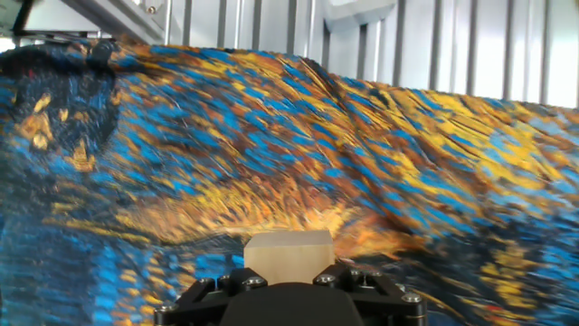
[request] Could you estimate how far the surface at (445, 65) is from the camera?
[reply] 18.0 inches
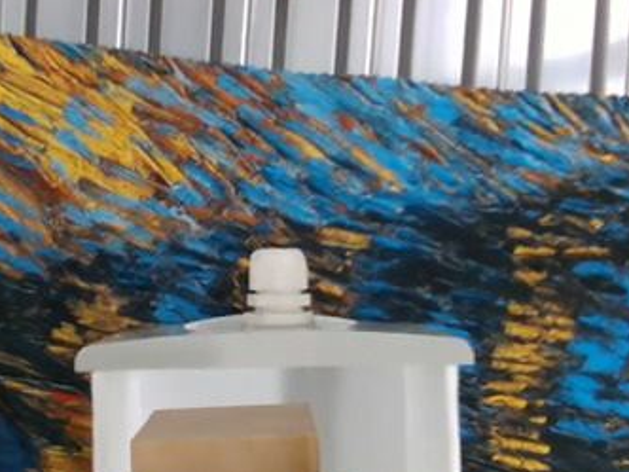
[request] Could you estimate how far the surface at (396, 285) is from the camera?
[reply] 22.1 inches
